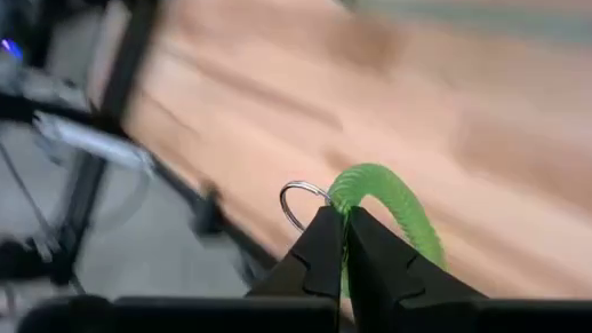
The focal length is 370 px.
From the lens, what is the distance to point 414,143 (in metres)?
0.28

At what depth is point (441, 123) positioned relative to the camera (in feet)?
0.89

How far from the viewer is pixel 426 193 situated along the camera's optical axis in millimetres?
273

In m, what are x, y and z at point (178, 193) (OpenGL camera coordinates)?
(-0.147, -0.034, -0.470)

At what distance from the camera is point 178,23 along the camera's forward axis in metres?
0.52

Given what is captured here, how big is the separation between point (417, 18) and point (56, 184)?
130.18 inches

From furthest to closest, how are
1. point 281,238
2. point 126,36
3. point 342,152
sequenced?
point 126,36 → point 281,238 → point 342,152

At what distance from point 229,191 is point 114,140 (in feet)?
0.73

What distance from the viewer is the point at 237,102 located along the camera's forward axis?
42.0 cm

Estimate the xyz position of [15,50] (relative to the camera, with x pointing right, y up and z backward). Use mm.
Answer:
(-587, 242, -782)

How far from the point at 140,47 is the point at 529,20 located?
1.679 ft

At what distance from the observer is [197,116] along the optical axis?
464mm

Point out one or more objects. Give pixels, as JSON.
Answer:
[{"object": "green coiled band", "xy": [405, 200]}]

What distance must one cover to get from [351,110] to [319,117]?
0.112ft

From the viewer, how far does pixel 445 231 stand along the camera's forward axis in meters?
0.26

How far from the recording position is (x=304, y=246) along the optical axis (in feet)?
0.26

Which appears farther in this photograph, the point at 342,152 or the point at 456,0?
the point at 342,152

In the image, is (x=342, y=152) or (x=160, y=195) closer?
(x=342, y=152)
